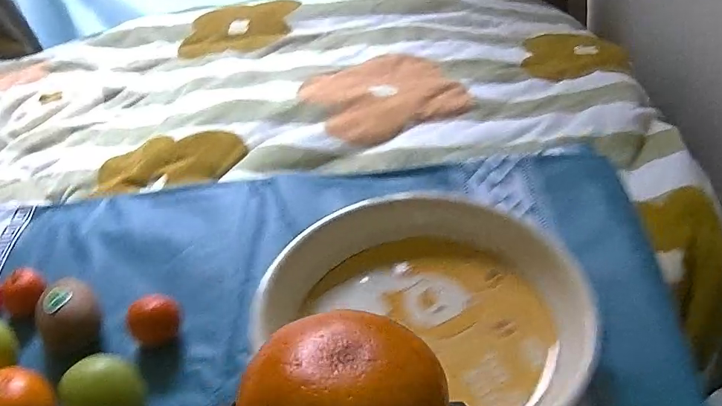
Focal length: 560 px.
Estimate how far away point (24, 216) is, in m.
0.482
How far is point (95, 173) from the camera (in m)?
0.867
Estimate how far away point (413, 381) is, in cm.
12.3
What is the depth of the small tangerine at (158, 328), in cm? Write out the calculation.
Physical size ≈ 3.6 cm
Edge pixels: (142, 297), (167, 345)
Size in pixels = √((167 - 142)² + (345 - 297)²) = 54 px
Depth = focal length × physical size / size in pixels = 560 × 3.6 / 54 = 37.3 cm
